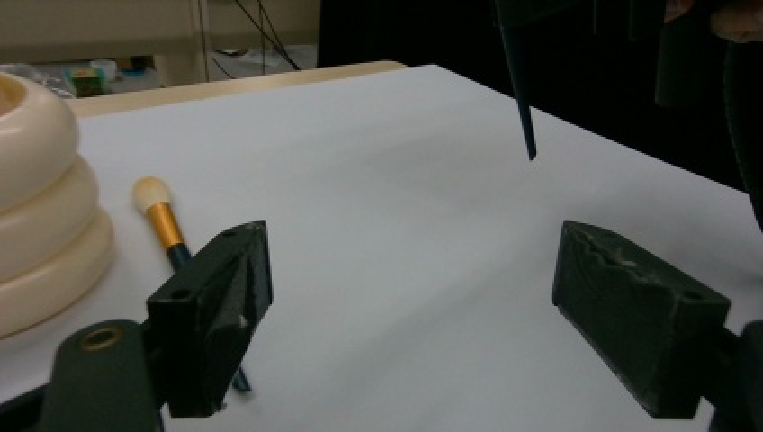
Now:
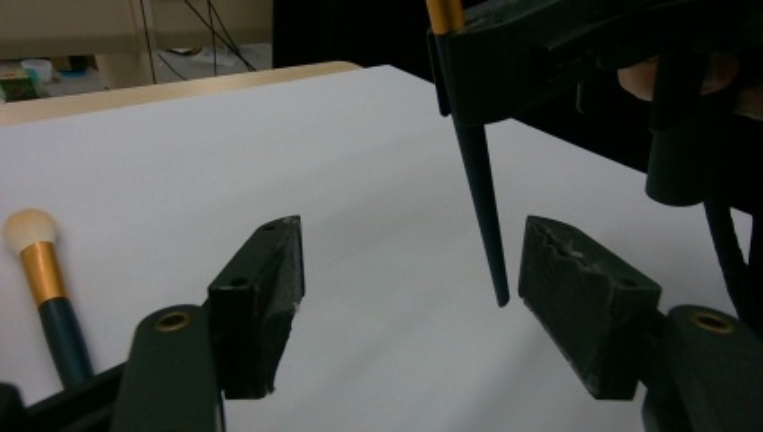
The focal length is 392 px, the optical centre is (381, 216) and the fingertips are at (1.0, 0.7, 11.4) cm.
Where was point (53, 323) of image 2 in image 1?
[179, 261]
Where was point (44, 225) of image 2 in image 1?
[161, 190]
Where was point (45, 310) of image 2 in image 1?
[172, 252]
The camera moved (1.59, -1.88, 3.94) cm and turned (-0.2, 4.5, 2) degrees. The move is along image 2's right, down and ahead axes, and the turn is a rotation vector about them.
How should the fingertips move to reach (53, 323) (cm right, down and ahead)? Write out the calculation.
Same point in image 1: (179, 261)
Lens distortion: small
Without the rotation = (179, 261) rotated by (0.2, -4.5, -2) degrees = (140, 270)
Shift in x = 140 - 53 = 87 px
Pixels from centre = 140 - 381 = -241 px
Depth = (focal length · move right - pixels from centre · move ahead) / shift = (392 · 1.59 - (-241) · 3.94) / 87 = (623.28 - (-949.54)) / 87 = 1572.82 / 87 = 18.1 cm
Right of the camera ≈ -15.4 cm
Down from the camera ≈ 5.0 cm
From the fingertips = (right, down, depth) - fingertips = (-15.4, 5.0, 18.1) - (1.0, 0.7, 11.4) = (-16.4, 4.3, 6.7) cm
Would the fingertips close on that exact spot? no
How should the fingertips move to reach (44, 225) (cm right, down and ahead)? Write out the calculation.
Same point in image 1: (161, 190)
Lens distortion: small
Without the rotation = (161, 190) rotated by (0.2, -4.5, -2) degrees = (118, 196)
Shift in x = 118 - 44 = 74 px
Pixels from centre = 118 - 381 = -263 px
Depth = (focal length · move right - pixels from centre · move ahead) / shift = (392 · 1.59 - (-263) · 3.94) / 74 = (623.28 - (-1036.22)) / 74 = 1659.5 / 74 = 22.4 cm
Right of the camera ≈ -19.5 cm
Down from the camera ≈ 0.5 cm
From the fingertips = (right, down, depth) - fingertips = (-19.5, 0.5, 22.4) - (1.0, 0.7, 11.4) = (-20.5, -0.2, 11.0) cm
Would the fingertips close on that exact spot? no
